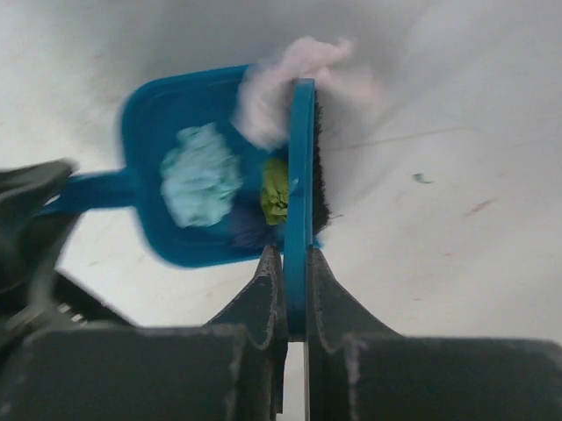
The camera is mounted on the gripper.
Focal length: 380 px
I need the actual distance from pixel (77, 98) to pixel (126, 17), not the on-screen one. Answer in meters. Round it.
0.06 m.
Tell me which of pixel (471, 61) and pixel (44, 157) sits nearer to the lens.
Pixel (471, 61).
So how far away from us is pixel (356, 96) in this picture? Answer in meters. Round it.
0.23 m.
